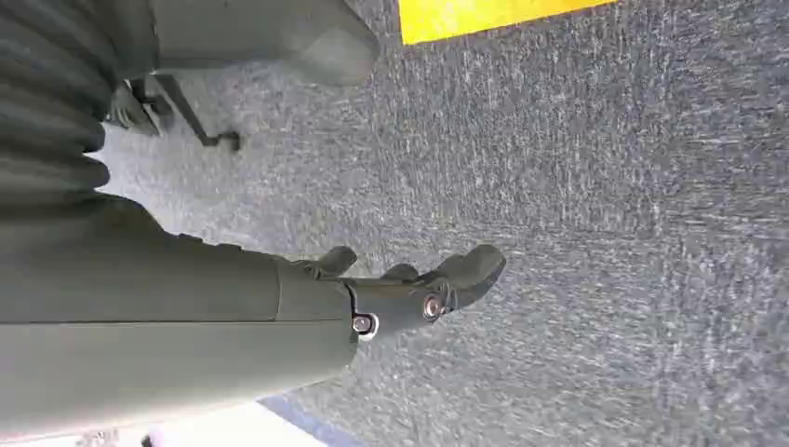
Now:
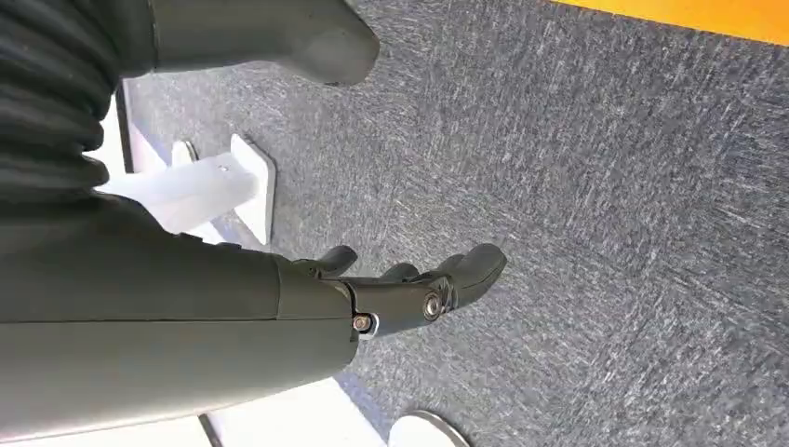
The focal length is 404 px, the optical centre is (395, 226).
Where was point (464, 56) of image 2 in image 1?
[402, 111]
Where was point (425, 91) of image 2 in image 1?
[379, 156]
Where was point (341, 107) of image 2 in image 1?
[305, 205]
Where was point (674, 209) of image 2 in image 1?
[652, 159]
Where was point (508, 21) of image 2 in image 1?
[429, 67]
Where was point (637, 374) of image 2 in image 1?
[704, 333]
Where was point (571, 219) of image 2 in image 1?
[564, 211]
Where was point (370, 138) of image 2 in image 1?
[344, 221]
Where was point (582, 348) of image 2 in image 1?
[637, 332]
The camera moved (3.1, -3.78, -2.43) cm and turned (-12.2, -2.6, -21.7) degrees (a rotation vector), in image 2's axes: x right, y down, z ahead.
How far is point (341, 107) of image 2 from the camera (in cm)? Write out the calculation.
Match in image 1: (305, 205)
Lens distortion: small
Corrected for the turn = (305, 205) rotated by (12.2, 2.6, 21.7) degrees = (351, 89)
Shift in y = 89 − 107 = -18 px
Pixels from centre = 89 − 226 = -137 px
Depth = (focal length × move down − pixels from centre × move ahead) ÷ shift = (404 × (-3.78) − (-137) × (-2.43)) ÷ (-18) = (-1527.12 − 332.91) ÷ (-18) = -1860.03 ÷ (-18) = 103.3 cm
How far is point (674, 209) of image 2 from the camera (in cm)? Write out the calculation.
Match in image 1: (652, 159)
Lens distortion: small
Corrected for the turn = (652, 159) rotated by (12.2, 2.6, 21.7) degrees = (711, 178)
Shift in x = 711 − 674 = 37 px
Pixels from centre = 711 − 395 = 316 px
Depth = (focal length × move right − pixels from centre × move ahead) ÷ shift = (404 × 3.1 − 316 × (-2.43)) ÷ 37 = (1252.4 − (-767.88)) ÷ 37 = 2020.28 ÷ 37 = 54.6 cm
